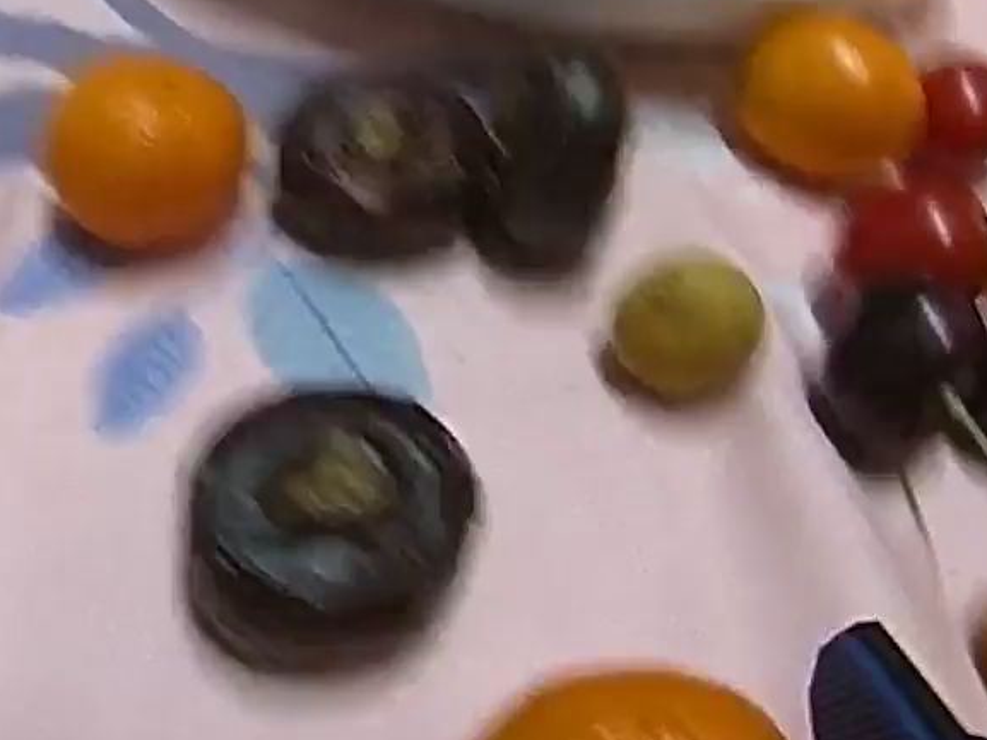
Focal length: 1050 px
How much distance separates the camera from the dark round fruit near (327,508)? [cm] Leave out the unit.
13.6
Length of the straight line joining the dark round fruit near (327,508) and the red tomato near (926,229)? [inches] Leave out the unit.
4.6
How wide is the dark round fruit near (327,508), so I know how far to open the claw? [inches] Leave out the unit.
1.5
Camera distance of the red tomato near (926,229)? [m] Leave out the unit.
0.170
